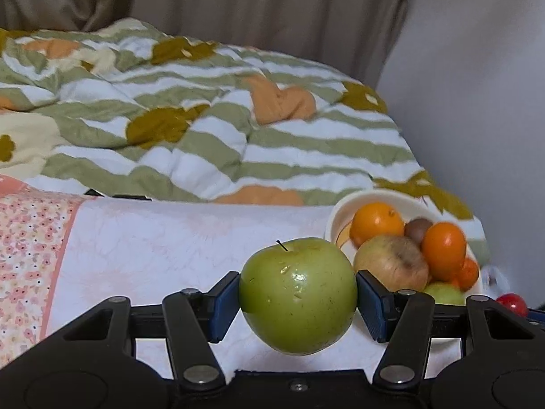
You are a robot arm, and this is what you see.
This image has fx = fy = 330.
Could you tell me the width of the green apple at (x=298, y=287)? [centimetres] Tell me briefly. The green apple at (x=298, y=287) is roughly 4.8 cm across.
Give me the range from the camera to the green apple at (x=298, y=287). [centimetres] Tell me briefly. The range from the camera to the green apple at (x=298, y=287) is 12.4 cm.
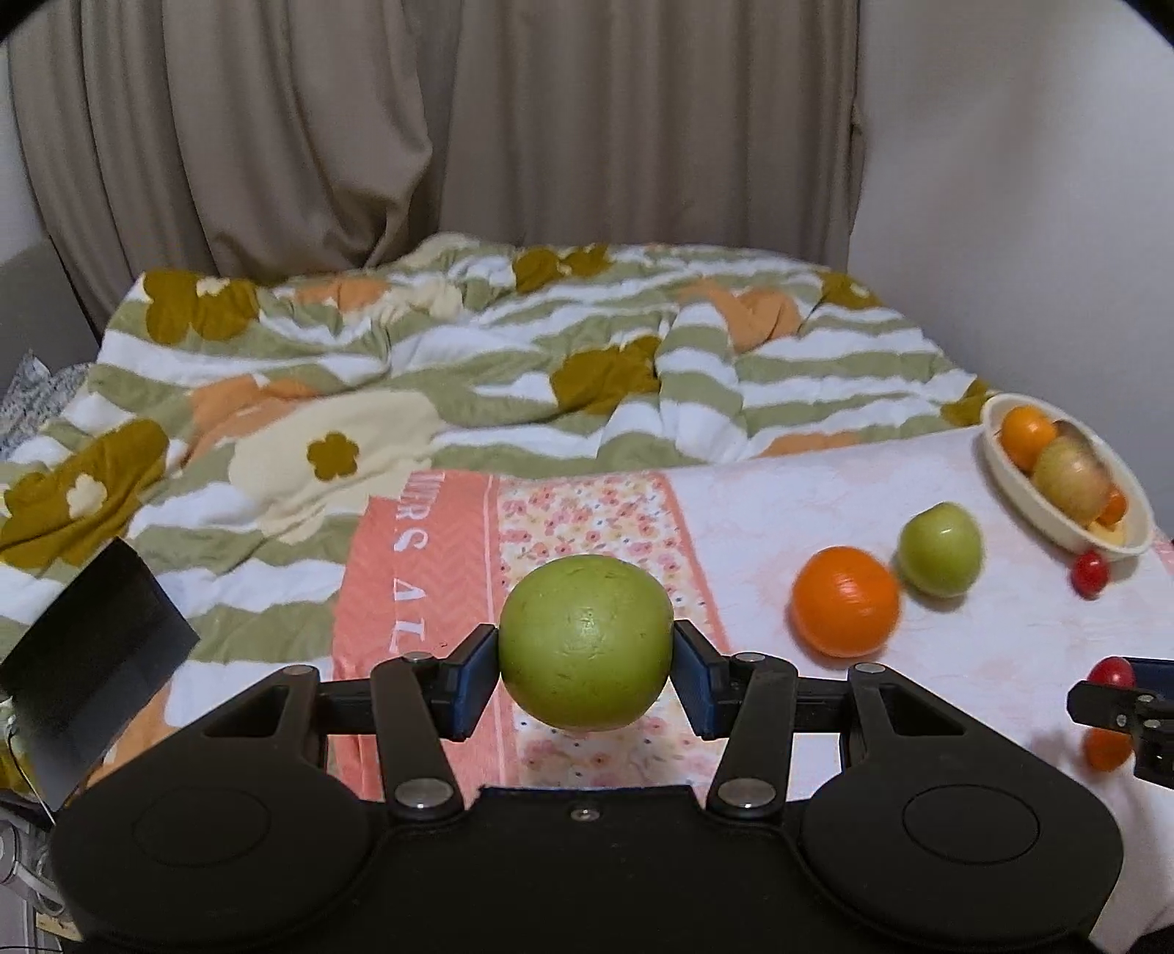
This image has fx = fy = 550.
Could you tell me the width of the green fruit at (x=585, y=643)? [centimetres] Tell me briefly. The green fruit at (x=585, y=643) is roughly 4.3 cm across.
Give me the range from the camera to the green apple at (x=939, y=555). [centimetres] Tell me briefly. The range from the camera to the green apple at (x=939, y=555) is 25.6 cm.
